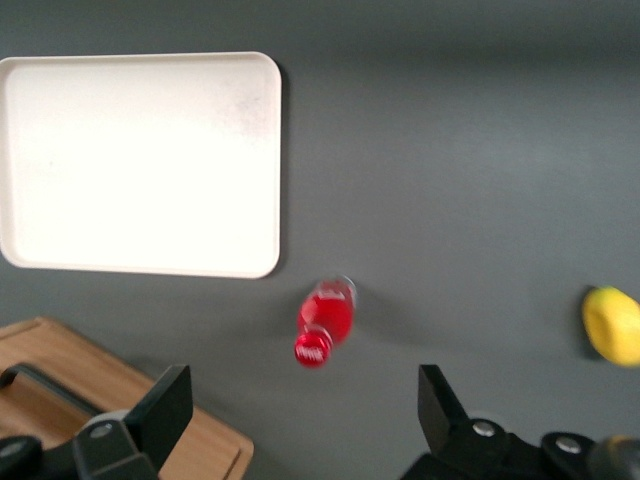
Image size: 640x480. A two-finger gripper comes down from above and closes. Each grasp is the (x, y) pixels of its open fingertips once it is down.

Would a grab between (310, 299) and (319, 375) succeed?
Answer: Yes

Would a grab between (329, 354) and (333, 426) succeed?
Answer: No

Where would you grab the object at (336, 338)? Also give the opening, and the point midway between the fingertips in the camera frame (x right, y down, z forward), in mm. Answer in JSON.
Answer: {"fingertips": [[289, 323], [344, 347]], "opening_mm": 51, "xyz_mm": [-7, 81, 327]}

